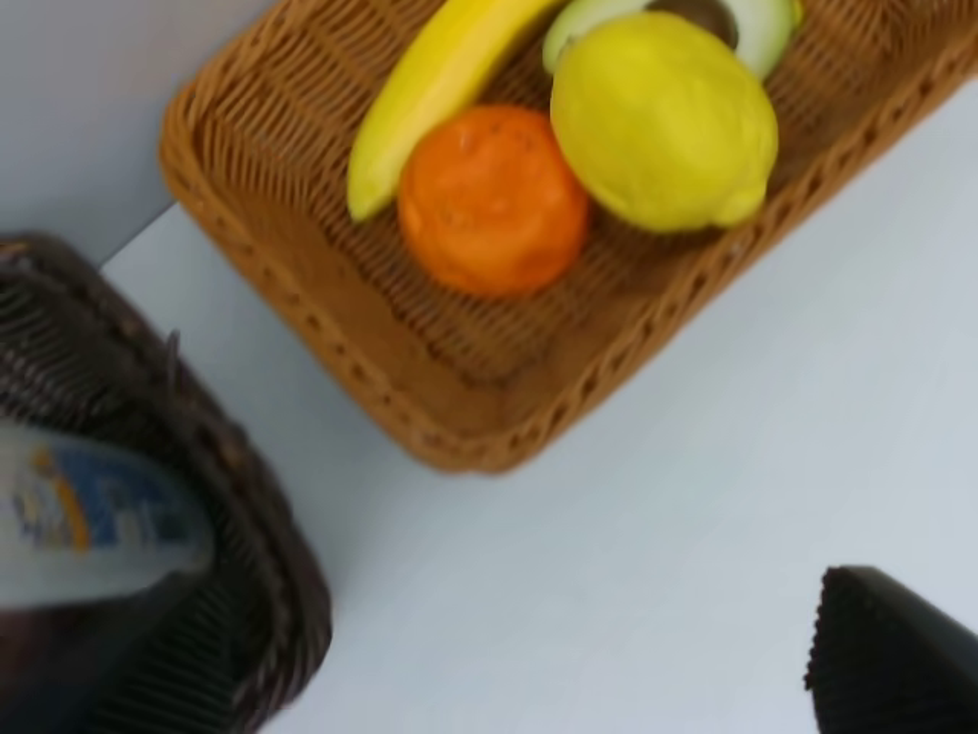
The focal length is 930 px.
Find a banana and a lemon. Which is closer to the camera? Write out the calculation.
Banana: at (443, 72), depth ≈ 34.6 cm
Lemon: at (663, 123), depth ≈ 29.2 cm
Depths: 29.2 < 34.6
Answer: lemon
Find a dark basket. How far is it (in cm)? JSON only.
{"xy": [86, 370], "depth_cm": 36.6}
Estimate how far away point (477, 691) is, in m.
0.36
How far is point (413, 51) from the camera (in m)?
0.35
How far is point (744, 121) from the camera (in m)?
0.29
